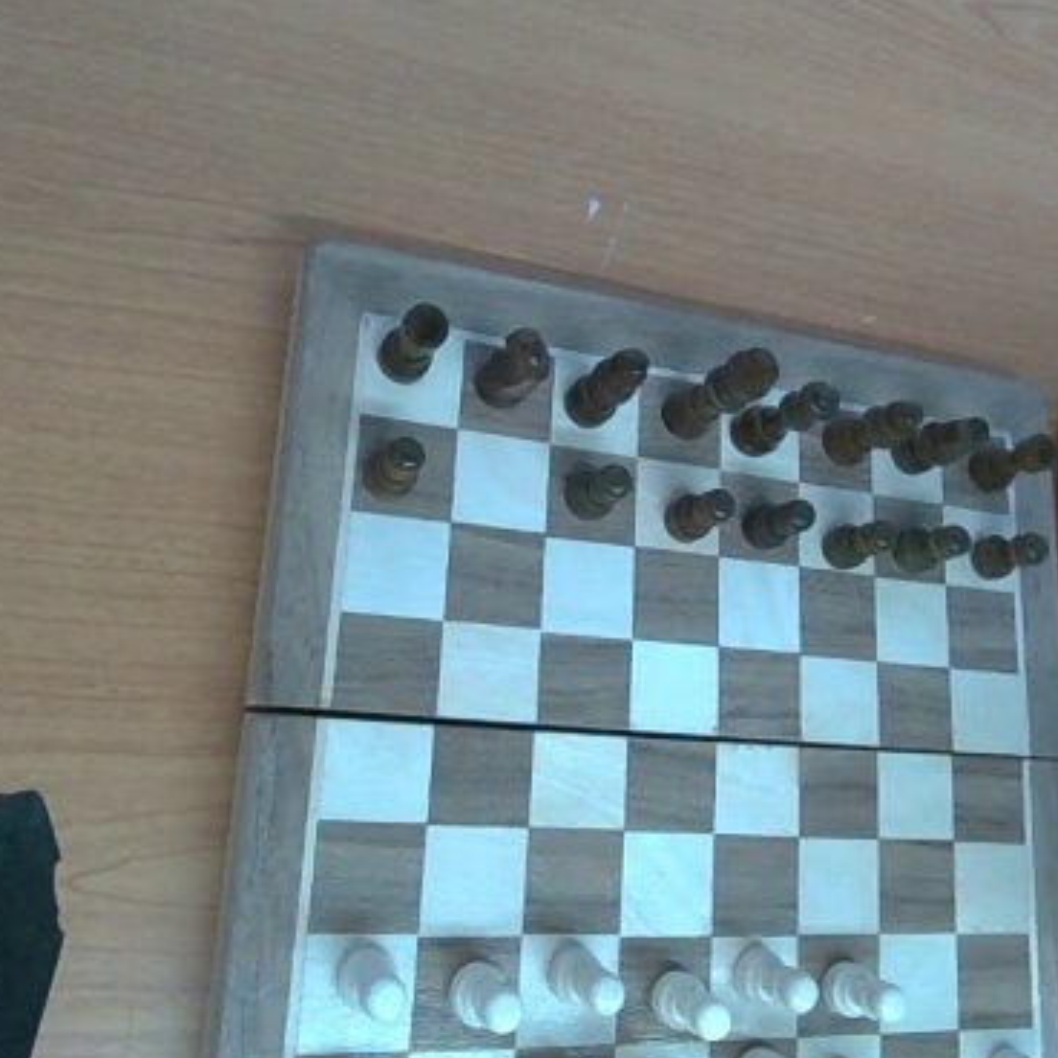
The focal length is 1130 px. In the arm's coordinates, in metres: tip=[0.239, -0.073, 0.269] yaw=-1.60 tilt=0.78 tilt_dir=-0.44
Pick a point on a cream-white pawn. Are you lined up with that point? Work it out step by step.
Cream-white pawn: pixel (688, 1007)
Where the gripper would land, going straight down: (262, 798)
Gap right in the picture ≈ 0.124 m
Gap up in the picture ≈ -0.059 m
Picture right, in the arm's axes = (cos(yaw), sin(yaw)) = (cos(-1.60), sin(-1.60)) = (-0.029, -1.000)
Picture up, in the arm's axes = (-sin(yaw), cos(yaw)) = (1.000, -0.029)
Move = gap right × picture right + gap up × picture up = 0.124 × (-0.029, -1.000) + (-0.059) × (1.000, -0.029) = (-0.063, -0.122) m
Target = tip + move = (0.239, -0.073) + (-0.063, -0.122) = (0.176, -0.195) m
Distance to move = √((-0.063)² + (-0.122)²) = 0.137 m
Lined up (within 0.02 m)? 0.137 ≥ 0.02, so no
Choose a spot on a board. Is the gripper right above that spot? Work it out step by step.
Board: pixel (869, 714)
Where the gripper would land, going straight down: (262, 798)
Gap right in the picture ≈ 0.197 m
Gap up in the picture ≈ 0.025 m
Picture right, in the arm's axes = (cos(yaw), sin(yaw)) = (cos(-1.60), sin(-1.60)) = (-0.029, -1.000)
Picture up, in the arm's axes = (-sin(yaw), cos(yaw)) = (1.000, -0.029)
Move = gap right × picture right + gap up × picture up = 0.197 × (-0.029, -1.000) + 0.025 × (1.000, -0.029) = (0.019, -0.198) m
Target = tip + move = (0.239, -0.073) + (0.019, -0.198) = (0.258, -0.271) m
Distance to move = √(0.019² + (-0.198)²) = 0.199 m
Lined up (within 0.02 m)? 0.199 ≥ 0.02, so no
